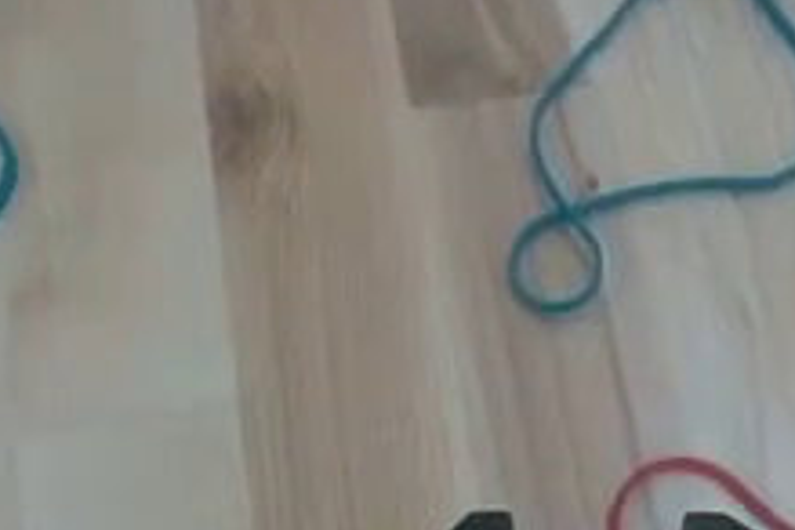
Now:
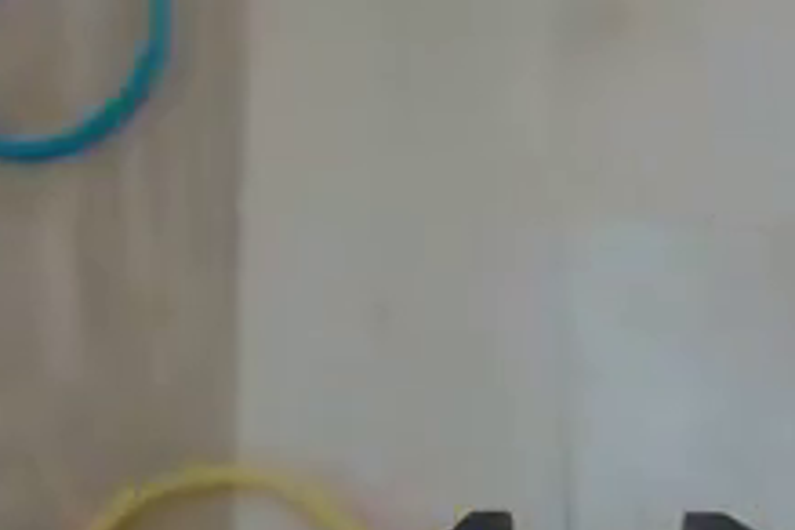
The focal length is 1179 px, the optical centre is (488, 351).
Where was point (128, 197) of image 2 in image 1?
out of view
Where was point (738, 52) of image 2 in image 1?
[142, 296]
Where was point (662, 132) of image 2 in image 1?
[88, 363]
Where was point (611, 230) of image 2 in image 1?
[52, 440]
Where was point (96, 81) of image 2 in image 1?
out of view
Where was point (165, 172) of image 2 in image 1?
out of view
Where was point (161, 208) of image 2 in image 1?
out of view
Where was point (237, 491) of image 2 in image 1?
out of view
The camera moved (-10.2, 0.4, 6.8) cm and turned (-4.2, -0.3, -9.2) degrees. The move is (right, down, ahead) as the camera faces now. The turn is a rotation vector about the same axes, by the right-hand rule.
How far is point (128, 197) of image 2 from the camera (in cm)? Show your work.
Same point in image 1: out of view, so can't triangulate
Estimated depth ≈ 15.9 cm
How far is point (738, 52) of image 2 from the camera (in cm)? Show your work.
Same point in image 1: (142, 296)
Lens distortion: small
With the camera's turn undone = (142, 296) rotated by (4.2, 0.3, 9.2) degrees = (166, 155)
Parallax in x = 166 − 738 = -572 px
Pixels from centre = 166 − 488 = -322 px
Depth = (focal length × move right − pixels from centre × move ahead) ÷ parallax = (1179 × (-10.2) − (-322) × 6.8) ÷ (-572) = (-12025.8 − (-2189.6)) ÷ (-572) = -9836.2 ÷ (-572) = 17.2 cm
